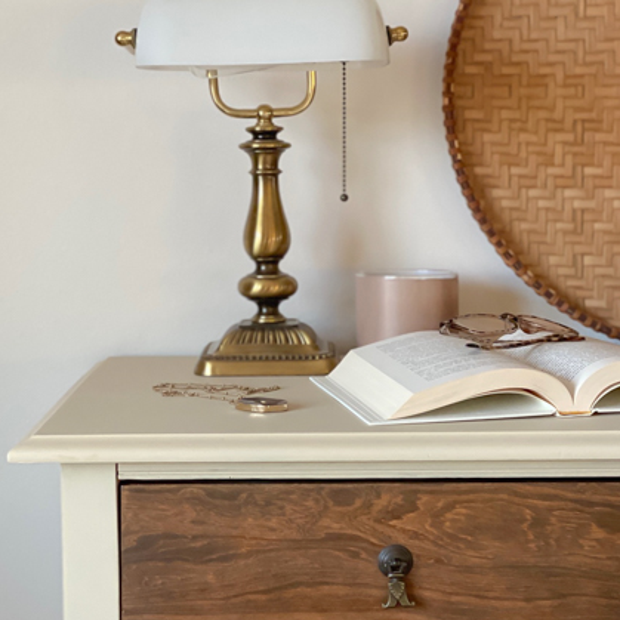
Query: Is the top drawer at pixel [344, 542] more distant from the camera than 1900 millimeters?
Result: no
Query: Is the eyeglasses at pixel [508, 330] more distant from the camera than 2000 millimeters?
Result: no
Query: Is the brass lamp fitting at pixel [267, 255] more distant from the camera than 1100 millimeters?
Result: yes
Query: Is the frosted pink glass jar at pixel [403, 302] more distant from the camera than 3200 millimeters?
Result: no
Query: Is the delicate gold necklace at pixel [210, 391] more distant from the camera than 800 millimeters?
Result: yes
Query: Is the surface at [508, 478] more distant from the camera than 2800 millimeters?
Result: no
